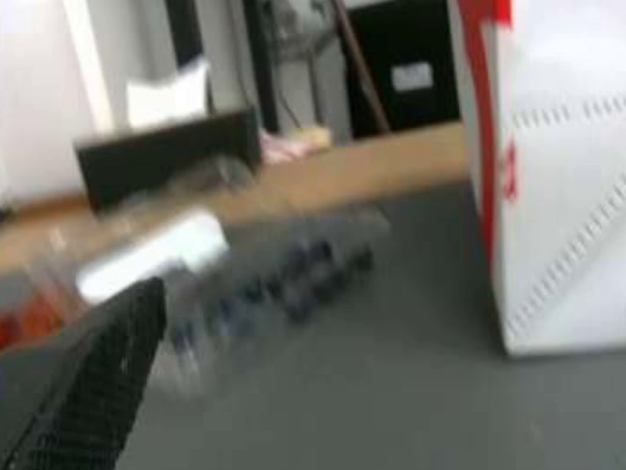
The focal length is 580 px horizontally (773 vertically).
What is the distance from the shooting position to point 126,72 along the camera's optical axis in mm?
933

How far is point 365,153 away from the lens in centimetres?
77.2

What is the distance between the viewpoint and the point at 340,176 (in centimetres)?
70.5

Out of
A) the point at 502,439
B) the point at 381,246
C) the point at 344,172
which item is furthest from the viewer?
the point at 344,172

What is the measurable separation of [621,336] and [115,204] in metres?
0.672

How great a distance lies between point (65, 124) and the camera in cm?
86.6

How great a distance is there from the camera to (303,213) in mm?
605

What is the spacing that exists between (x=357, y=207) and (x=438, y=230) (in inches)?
4.90

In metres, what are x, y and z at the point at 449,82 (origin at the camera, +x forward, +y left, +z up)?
(2.610, -0.615, 0.516)

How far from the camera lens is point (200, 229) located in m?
0.512

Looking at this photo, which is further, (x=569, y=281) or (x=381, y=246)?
(x=381, y=246)

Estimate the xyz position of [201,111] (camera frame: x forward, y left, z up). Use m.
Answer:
(0.806, 0.153, 0.125)

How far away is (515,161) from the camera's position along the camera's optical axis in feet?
0.895

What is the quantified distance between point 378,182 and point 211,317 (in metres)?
0.275

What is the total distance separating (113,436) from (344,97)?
276.9 centimetres

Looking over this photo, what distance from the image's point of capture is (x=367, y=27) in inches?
105.45

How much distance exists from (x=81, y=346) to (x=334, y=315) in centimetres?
30.7

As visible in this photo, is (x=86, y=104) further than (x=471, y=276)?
Yes

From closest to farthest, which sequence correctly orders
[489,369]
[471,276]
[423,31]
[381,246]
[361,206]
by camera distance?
[489,369] < [471,276] < [381,246] < [361,206] < [423,31]

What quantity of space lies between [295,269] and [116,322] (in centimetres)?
35.0

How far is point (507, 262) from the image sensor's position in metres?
0.286

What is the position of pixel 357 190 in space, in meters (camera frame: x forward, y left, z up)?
(0.639, -0.049, 0.036)

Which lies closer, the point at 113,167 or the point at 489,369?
the point at 489,369
